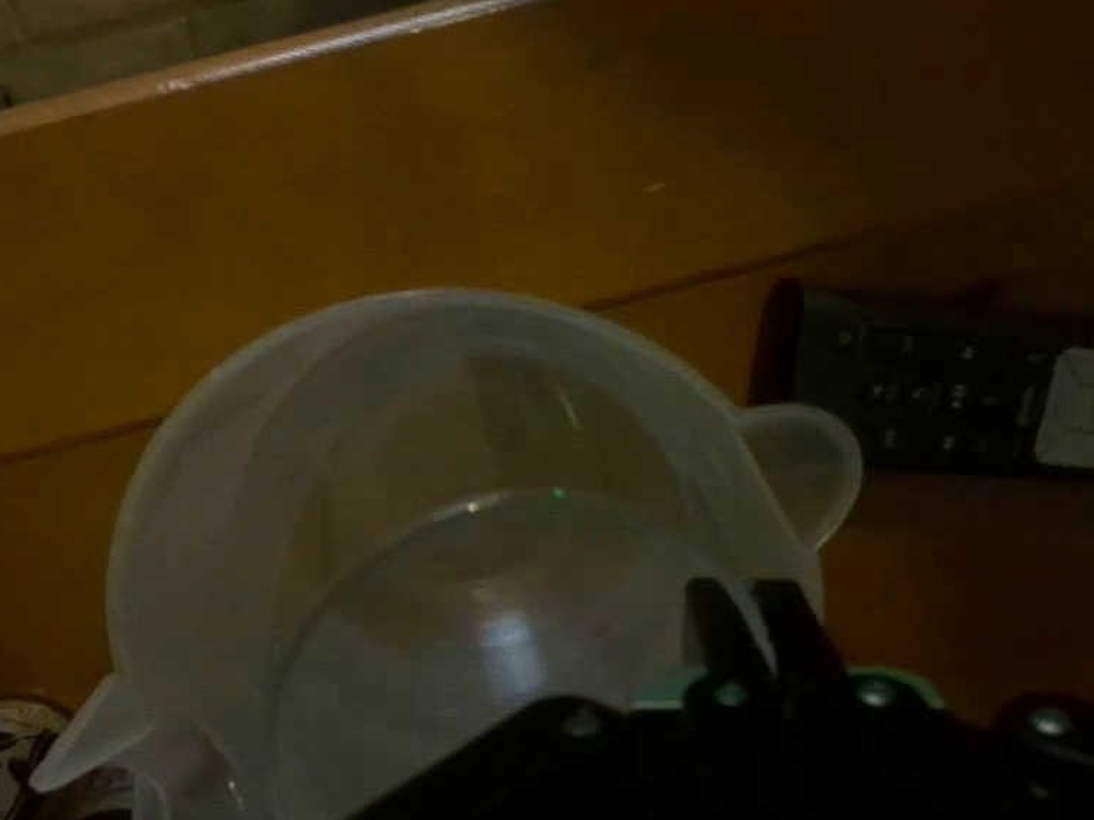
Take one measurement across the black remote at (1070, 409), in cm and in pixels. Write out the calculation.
Actual size ≈ 4.4 cm
Endpoints: (1064, 477), (1080, 320)
Size in the image = √((1080 - 1064)² + (477 - 320)²) = 158 px
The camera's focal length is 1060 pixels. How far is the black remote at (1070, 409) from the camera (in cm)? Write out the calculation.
Distance from the camera = focal length · actual size / size in the image = 1060 · 4.4 / 158 = 29.5 cm
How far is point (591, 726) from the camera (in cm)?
11.9
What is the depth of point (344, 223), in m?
0.288
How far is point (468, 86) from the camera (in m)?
0.280
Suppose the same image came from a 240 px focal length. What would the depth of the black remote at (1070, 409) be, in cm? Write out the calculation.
Distance from the camera = focal length · actual size / size in the image = 240 · 4.4 / 158 = 6.7 cm
